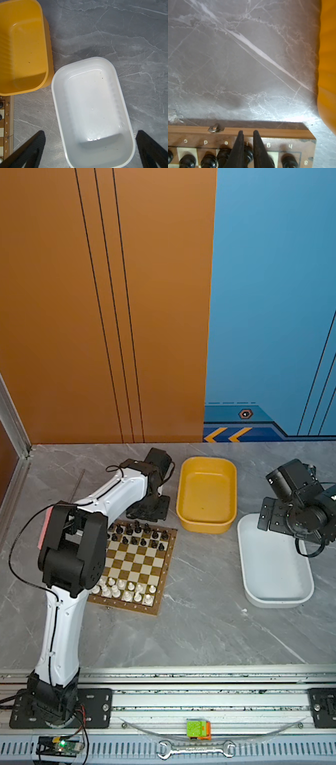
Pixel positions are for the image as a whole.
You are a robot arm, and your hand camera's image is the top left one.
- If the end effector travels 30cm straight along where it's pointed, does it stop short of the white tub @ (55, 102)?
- No
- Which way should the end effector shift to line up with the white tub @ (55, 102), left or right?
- Left
